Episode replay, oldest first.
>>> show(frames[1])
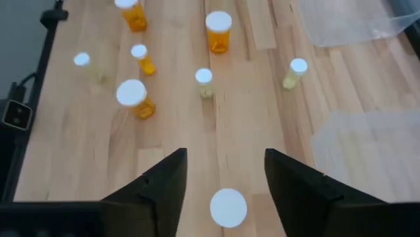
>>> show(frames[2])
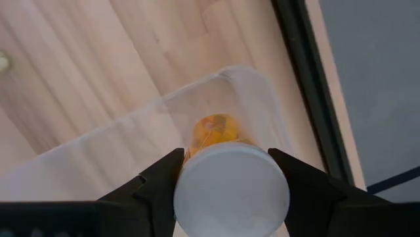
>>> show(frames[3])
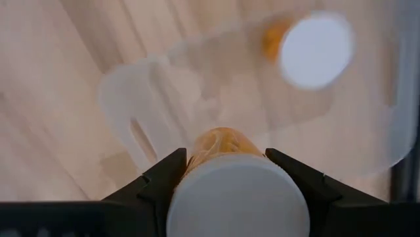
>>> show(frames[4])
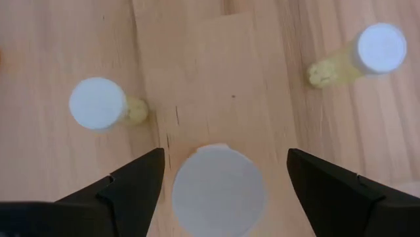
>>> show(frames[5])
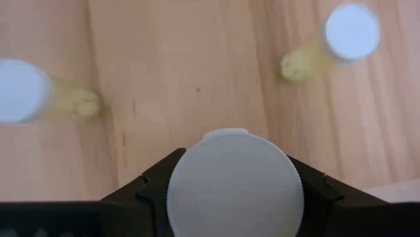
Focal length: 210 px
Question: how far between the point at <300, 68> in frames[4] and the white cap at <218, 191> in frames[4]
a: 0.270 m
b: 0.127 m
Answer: b

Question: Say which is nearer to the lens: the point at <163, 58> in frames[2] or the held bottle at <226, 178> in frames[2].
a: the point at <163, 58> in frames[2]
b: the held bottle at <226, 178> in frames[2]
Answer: b

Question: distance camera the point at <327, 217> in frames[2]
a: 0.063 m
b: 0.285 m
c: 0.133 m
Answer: a

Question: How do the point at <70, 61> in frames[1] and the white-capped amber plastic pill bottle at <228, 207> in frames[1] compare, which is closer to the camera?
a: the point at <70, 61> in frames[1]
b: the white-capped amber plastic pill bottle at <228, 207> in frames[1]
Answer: b

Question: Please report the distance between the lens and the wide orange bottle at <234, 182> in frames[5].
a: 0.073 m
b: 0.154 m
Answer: a

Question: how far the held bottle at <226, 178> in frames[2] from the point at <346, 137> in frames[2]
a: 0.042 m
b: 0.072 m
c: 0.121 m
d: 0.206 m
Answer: d

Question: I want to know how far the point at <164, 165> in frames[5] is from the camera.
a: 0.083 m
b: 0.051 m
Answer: a

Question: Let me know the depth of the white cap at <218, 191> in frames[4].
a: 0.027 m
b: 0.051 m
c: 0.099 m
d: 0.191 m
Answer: c

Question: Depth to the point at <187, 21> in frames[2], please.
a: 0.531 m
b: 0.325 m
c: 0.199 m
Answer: c

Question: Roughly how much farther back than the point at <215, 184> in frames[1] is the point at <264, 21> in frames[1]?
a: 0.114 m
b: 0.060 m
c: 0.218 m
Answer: a

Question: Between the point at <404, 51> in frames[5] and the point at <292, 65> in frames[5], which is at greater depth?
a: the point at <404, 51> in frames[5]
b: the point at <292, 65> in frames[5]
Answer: a

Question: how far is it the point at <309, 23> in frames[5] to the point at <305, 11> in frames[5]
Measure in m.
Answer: 0.010 m

